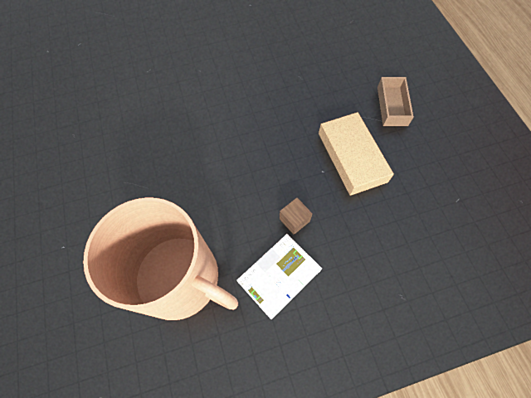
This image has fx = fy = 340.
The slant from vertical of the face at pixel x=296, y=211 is 90 deg.
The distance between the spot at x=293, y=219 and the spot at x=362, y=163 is 11.0cm.
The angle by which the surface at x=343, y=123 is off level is 0 deg.
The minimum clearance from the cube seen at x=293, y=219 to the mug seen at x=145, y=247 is 8.7cm.
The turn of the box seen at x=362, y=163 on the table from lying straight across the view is 70 deg.
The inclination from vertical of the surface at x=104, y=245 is 0 deg.
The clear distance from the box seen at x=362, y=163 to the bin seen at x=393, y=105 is 3.4cm.
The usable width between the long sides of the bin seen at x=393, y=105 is 2.8cm.
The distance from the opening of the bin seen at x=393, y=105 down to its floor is 1.7cm.
